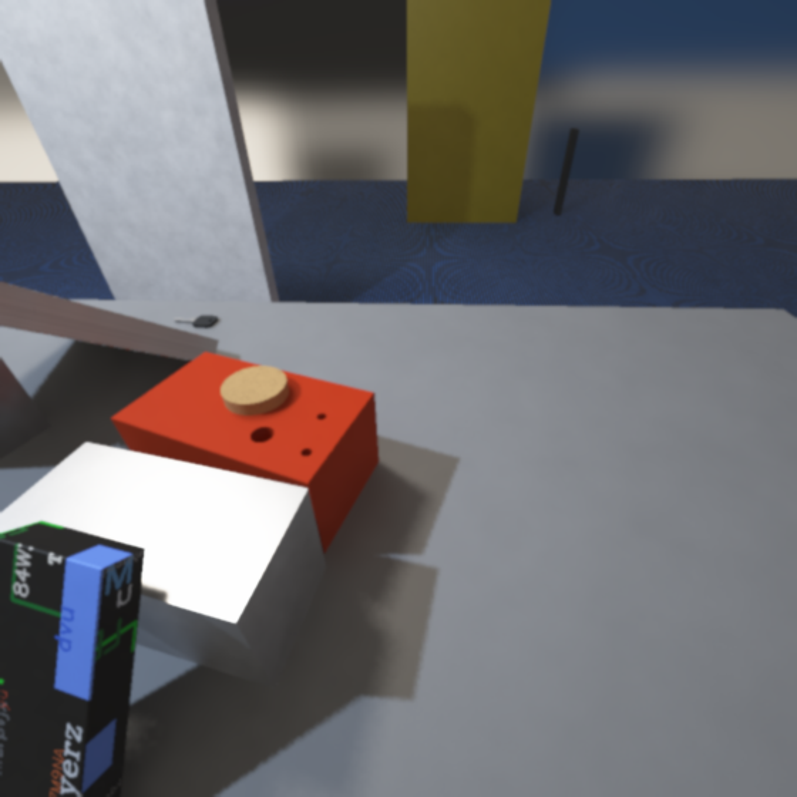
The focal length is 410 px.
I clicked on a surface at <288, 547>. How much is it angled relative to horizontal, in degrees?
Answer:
roughly 90°
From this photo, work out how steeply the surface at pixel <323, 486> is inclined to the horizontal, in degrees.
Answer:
roughly 90°
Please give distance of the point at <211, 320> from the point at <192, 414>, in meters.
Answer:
roughly 0.25 metres
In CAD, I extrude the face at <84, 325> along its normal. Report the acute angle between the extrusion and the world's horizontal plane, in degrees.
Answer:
roughly 0°
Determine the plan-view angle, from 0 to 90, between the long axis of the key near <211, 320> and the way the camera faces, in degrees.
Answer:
roughly 81°
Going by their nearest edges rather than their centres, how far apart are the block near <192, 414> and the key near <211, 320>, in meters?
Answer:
roughly 0.16 metres
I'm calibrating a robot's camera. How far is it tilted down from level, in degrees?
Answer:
roughly 39°
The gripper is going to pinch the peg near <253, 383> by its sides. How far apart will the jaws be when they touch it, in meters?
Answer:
roughly 0.04 metres
